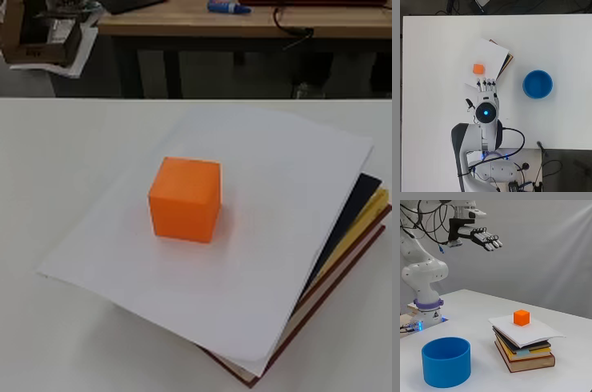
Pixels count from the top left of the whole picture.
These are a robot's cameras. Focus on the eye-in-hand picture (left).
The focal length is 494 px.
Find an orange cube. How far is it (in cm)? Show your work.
Location: (185, 198)
Opposite edges: (181, 238), (189, 159)
Size in pixels = √((189 − 181)² + (238 − 159)²) = 79 px
Real size ≈ 6.9 cm
Depth = focal length × real size / size in pixels = 494 × 6.9 / 79 = 43.1 cm
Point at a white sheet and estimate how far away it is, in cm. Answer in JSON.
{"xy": [255, 245], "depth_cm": 41.9}
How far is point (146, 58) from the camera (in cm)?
243.5
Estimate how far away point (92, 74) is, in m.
1.67
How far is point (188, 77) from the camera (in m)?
2.38
